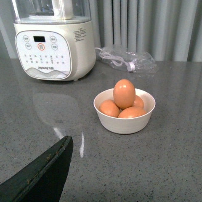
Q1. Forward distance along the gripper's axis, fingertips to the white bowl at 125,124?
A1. 14.9cm

